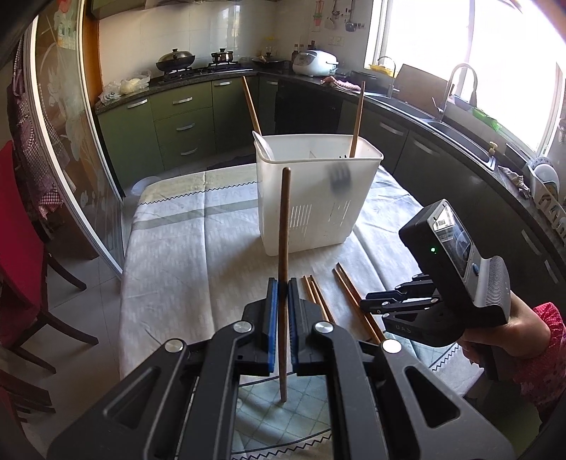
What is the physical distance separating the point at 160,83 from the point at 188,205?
1.497 metres

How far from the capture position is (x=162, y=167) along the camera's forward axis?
151.4 cm

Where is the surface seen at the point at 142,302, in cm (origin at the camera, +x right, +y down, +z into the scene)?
(-19.2, 9.7, 24.4)

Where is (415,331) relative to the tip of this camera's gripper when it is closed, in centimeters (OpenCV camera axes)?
(11.3, 4.9, 1.3)

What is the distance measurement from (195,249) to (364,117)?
0.977 m

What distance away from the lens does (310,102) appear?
1139 mm

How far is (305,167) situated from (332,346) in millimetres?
171

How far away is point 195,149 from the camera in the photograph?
158.8 cm

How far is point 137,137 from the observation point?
1.210 m

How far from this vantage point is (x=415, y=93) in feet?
3.136

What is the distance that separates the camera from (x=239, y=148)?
1837 millimetres

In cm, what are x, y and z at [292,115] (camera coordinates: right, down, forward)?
(7.5, -78.3, 132.5)

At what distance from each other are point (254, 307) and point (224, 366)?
4.1 cm

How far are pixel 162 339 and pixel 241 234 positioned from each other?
0.646 ft

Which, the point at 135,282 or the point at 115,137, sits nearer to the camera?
the point at 135,282

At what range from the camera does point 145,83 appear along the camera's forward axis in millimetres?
1138

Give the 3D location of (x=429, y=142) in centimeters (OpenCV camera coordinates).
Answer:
(59.9, -36.0, 67.4)

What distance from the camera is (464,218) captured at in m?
0.655

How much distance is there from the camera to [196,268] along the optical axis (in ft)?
0.947

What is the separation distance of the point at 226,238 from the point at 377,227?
0.262 metres

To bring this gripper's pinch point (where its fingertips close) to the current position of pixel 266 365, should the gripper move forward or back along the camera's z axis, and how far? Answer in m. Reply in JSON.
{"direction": "back", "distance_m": 0.063}

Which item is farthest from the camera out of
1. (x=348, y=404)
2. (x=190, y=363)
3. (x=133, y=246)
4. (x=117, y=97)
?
(x=117, y=97)

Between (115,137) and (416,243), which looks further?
(115,137)

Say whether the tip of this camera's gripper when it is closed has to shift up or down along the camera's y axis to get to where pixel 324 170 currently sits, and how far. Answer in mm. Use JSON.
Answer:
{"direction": "up", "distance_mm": 98}

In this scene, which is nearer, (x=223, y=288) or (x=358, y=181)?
(x=358, y=181)

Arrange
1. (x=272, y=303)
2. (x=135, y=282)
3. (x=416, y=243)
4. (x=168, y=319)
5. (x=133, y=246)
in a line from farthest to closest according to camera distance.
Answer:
(x=133, y=246) → (x=135, y=282) → (x=168, y=319) → (x=416, y=243) → (x=272, y=303)

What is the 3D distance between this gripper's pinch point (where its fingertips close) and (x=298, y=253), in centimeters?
19.1
